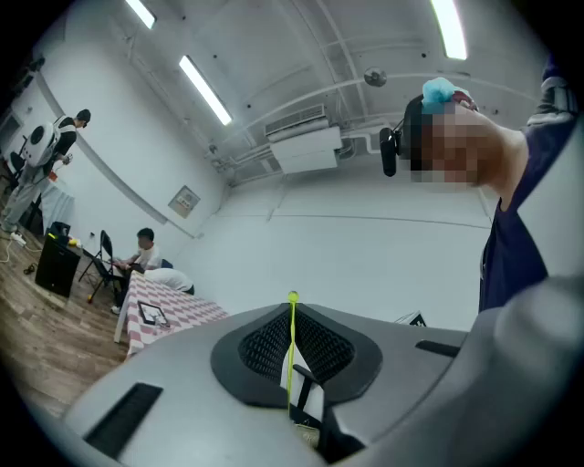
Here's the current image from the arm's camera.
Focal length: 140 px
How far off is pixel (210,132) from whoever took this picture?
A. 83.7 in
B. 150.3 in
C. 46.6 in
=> A
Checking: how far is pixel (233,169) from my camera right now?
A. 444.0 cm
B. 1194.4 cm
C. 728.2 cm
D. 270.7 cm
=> D
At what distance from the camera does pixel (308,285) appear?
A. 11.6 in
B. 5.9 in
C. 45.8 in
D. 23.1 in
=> C
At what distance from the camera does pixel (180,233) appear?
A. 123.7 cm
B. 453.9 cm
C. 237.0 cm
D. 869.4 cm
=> C
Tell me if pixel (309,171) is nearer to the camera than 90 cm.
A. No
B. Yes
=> A
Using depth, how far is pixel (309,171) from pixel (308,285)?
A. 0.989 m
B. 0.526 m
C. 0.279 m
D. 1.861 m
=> D
